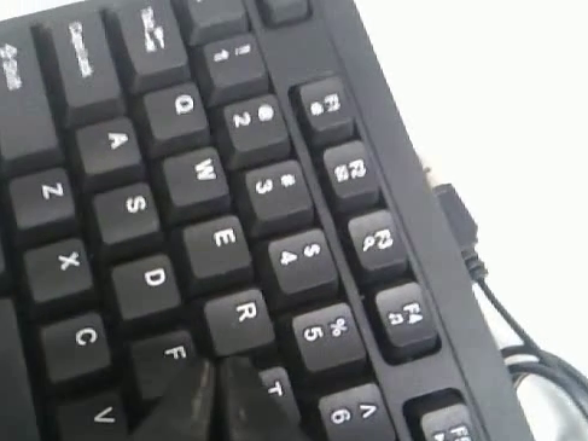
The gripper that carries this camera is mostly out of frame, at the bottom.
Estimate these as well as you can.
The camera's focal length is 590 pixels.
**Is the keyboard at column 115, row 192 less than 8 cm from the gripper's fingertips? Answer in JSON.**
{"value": true}

